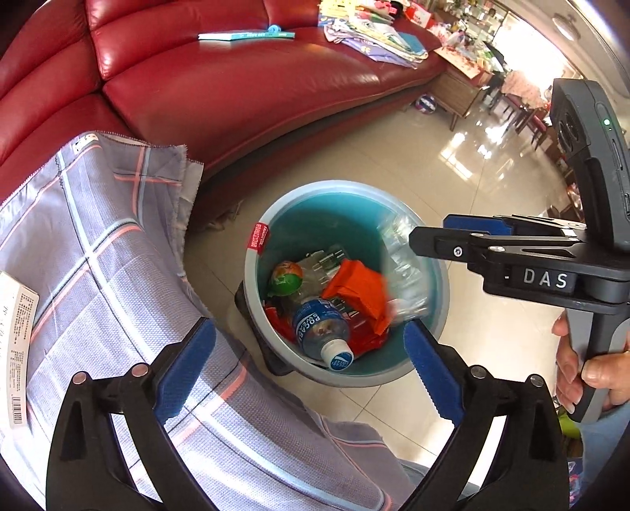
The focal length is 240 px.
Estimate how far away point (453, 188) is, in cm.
104.3
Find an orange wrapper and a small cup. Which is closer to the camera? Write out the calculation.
Orange wrapper: pixel (361, 289), depth ≈ 30.1 cm
Small cup: pixel (285, 275), depth ≈ 34.9 cm
Compare the depths: 30.1 < 34.9
Closer to the camera: orange wrapper
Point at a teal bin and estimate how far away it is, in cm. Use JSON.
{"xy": [347, 187], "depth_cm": 28.6}
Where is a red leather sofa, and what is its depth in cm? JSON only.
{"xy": [236, 89], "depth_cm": 39.2}
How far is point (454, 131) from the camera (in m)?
1.389
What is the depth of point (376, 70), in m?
0.620
